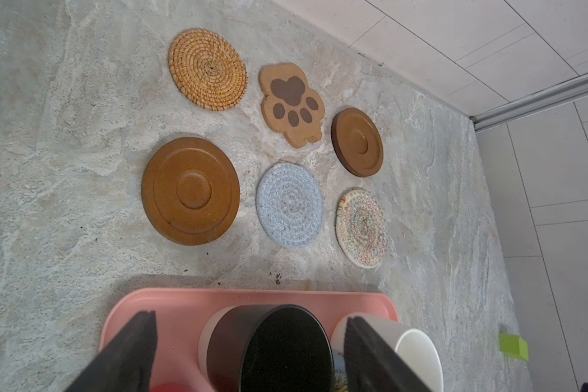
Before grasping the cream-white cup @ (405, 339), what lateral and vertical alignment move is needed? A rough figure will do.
The offset is 17cm to the right and 23cm down.
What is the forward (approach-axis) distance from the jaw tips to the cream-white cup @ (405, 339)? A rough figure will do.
14cm ahead.
